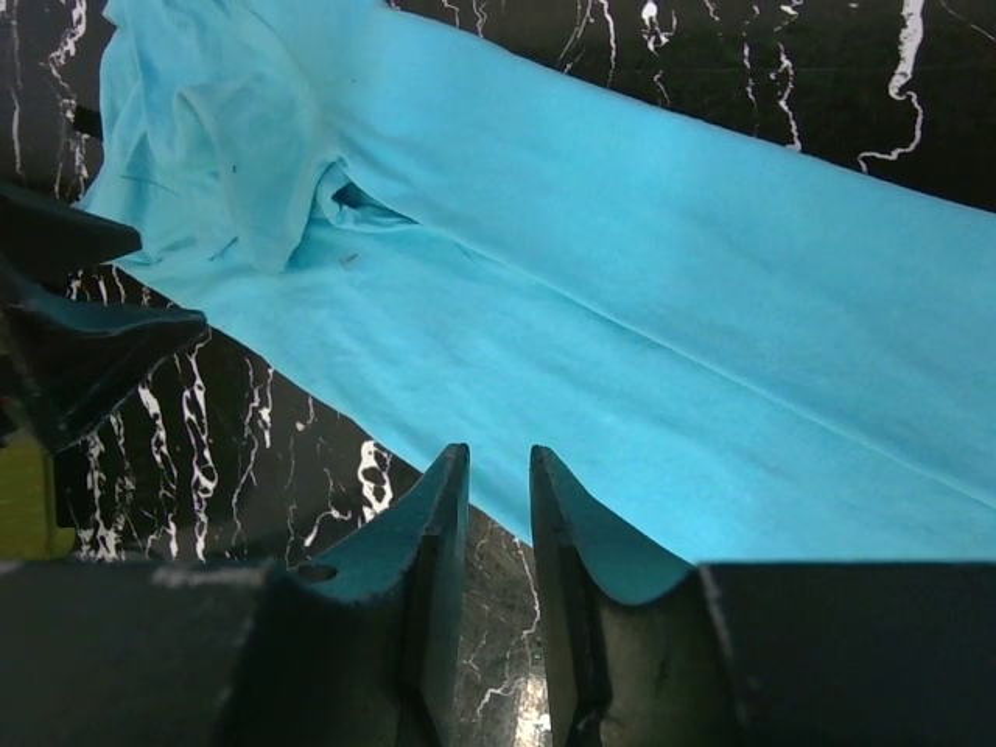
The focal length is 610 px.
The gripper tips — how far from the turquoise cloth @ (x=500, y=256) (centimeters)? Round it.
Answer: 16 cm
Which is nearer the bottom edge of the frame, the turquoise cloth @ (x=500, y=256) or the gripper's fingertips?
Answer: the gripper's fingertips
